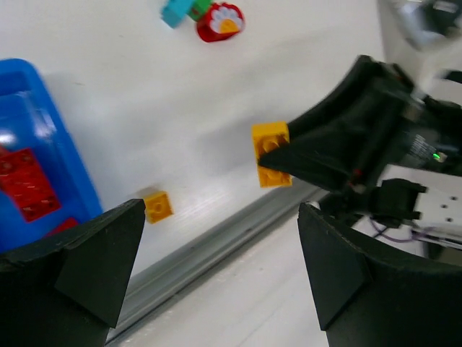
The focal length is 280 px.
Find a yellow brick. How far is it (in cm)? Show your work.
Pixel: (159, 210)
Endpoints: (153, 194), (161, 219)
Size in pixels = √((161 - 153)² + (219 - 194)²) = 26 px
Real size ≈ 3.3 cm
Distance = focal length · real size / size in pixels = 280 · 3.3 / 26 = 35.5 cm
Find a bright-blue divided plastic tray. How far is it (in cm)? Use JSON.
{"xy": [31, 123], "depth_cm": 28.5}
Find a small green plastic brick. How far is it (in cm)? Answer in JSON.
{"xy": [199, 10], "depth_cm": 36.3}
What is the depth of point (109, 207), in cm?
34.0
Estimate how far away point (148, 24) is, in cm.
35.1
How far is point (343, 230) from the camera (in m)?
0.102
